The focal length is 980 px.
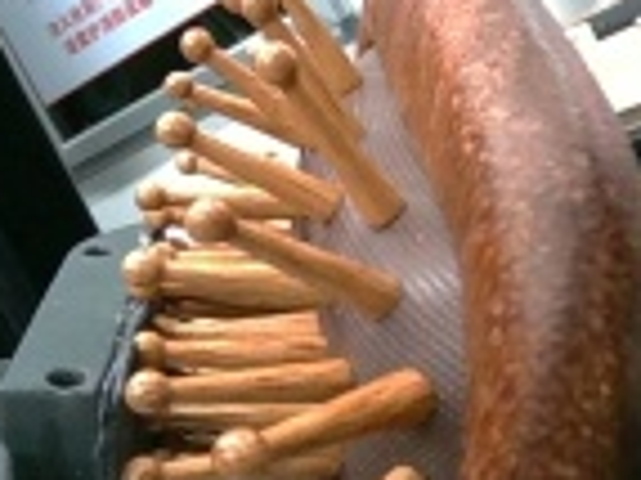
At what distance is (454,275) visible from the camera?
0.085 meters

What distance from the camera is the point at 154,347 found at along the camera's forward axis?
9.3 cm

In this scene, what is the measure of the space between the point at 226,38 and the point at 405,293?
1390 mm

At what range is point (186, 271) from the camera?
10.2 cm

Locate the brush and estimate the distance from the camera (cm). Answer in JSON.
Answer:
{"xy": [486, 311], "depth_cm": 7.4}

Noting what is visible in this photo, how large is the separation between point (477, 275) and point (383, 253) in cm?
1.8

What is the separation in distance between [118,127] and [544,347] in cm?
154.5

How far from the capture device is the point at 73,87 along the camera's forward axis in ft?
5.160

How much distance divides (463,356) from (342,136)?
28 mm

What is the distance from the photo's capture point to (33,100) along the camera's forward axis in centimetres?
143.9

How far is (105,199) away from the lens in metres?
1.646

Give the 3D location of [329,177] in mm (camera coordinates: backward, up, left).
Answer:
(-104, 7, -1)

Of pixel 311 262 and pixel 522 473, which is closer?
pixel 522 473

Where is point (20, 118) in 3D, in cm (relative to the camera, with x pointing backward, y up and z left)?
(-140.7, 17.7, 44.1)

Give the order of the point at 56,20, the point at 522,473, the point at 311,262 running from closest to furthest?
the point at 522,473 < the point at 311,262 < the point at 56,20

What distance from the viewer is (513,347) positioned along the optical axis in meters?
0.071

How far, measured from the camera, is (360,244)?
0.314 ft

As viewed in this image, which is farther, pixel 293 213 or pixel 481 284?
pixel 293 213
